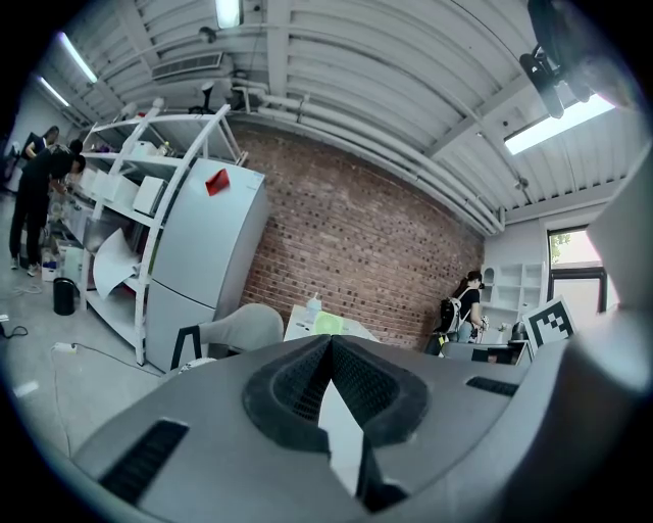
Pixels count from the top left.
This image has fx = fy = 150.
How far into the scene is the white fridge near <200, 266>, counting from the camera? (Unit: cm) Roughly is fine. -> 73 centimeters
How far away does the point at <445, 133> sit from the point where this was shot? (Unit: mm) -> 1217 millimeters
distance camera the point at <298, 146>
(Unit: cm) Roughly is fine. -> 152 centimeters
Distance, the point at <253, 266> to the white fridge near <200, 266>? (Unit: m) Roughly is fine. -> 0.64 meters
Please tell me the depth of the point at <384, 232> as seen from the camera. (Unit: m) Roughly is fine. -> 1.68 meters
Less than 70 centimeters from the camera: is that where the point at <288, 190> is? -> No
